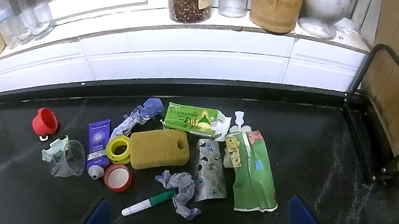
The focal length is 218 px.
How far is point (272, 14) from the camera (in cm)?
32.6
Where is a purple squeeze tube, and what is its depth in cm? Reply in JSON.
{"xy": [99, 147], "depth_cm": 40.4}
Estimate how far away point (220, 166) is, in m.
0.387
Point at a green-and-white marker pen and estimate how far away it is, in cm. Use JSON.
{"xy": [148, 203], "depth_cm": 34.4}
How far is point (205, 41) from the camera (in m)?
0.394
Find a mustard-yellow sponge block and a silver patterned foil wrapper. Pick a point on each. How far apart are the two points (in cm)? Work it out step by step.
Mustard-yellow sponge block: pixel (159, 149), depth ≈ 37.7 cm
Silver patterned foil wrapper: pixel (209, 169), depth ≈ 37.1 cm
Difference in the image plane ≈ 9.3 cm
Depth difference = 37.7 − 37.1 = 0.6 cm
Total distance = √(difference in the image plane² + depth difference²) = √(9.3² + 0.6²) = 9.3 cm
